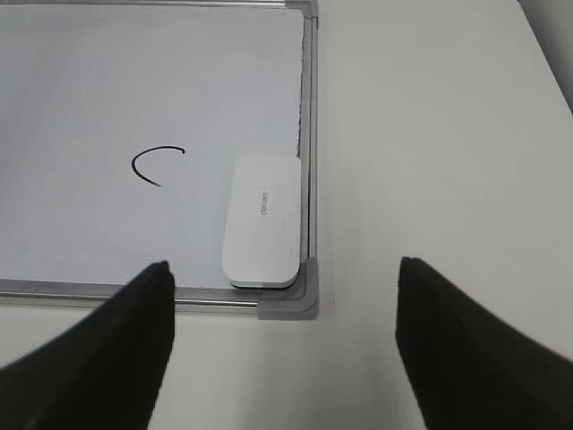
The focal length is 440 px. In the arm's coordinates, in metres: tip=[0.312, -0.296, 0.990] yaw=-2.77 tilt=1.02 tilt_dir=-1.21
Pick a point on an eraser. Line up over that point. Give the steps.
Eraser: at (261, 222)
Going straight down, the gripper lands at: (273, 414)
Offset right in the picture ≈ -0.010 m
Offset up in the picture ≈ 0.150 m
Picture right, in the arm's axes = (cos(yaw), sin(yaw)) = (cos(-2.77), sin(-2.77)) = (-0.932, -0.363)
Picture up, in the arm's axes = (-sin(yaw), cos(yaw)) = (0.363, -0.932)
Move = offset right * picture right + offset up * picture up = -0.010 * (-0.932, -0.363) + 0.150 * (0.363, -0.932) = (0.064, -0.136) m
Target = tip + move = (0.312, -0.296) + (0.064, -0.136) = (0.376, -0.432) m
Distance to move = sqrt(0.064^2 + (-0.136)^2) = 0.150 m
Already lined up (within 0.02 m)? 0.150 >= 0.02, so no
